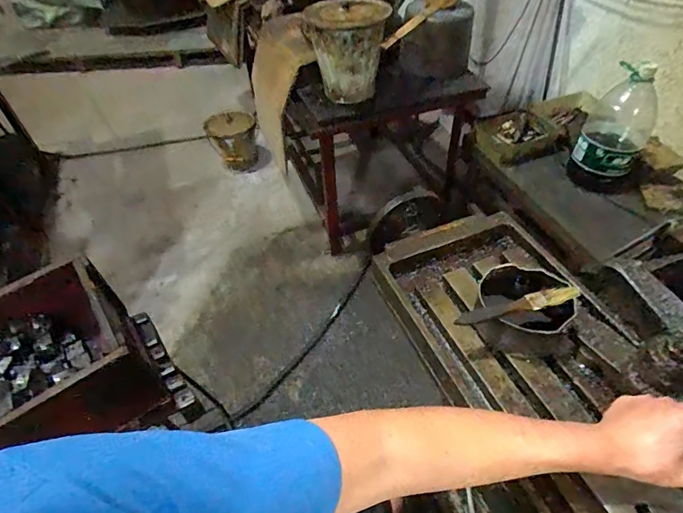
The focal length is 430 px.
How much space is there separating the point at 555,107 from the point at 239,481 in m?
1.830

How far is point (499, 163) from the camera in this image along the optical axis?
1.512 meters

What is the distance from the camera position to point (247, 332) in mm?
1668

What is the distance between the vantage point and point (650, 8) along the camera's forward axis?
149.7 cm

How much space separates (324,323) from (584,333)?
3.871 ft

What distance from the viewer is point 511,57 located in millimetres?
1952

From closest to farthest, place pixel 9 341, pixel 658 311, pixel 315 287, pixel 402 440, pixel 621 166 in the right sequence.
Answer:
1. pixel 402 440
2. pixel 658 311
3. pixel 9 341
4. pixel 621 166
5. pixel 315 287

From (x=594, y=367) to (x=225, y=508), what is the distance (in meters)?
0.450

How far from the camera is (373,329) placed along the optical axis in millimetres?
1580

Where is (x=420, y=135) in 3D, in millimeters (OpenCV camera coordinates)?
(460, -701, 2496)

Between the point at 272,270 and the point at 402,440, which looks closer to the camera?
the point at 402,440

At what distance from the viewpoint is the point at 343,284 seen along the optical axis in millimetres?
1751

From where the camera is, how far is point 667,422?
376 mm

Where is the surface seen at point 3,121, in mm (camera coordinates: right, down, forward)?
(-1582, -632, 2012)

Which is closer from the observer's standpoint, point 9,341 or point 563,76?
point 9,341

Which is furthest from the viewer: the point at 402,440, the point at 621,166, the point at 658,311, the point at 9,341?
the point at 621,166

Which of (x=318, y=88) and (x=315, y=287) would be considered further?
(x=315, y=287)

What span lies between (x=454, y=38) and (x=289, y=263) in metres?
1.040

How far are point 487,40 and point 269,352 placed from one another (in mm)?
1669

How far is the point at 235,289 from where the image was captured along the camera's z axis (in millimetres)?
1748

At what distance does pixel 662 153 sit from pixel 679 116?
0.734 feet

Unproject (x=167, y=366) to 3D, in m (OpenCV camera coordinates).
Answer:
(-0.303, 0.192, 0.750)

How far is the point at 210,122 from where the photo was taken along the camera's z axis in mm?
2230
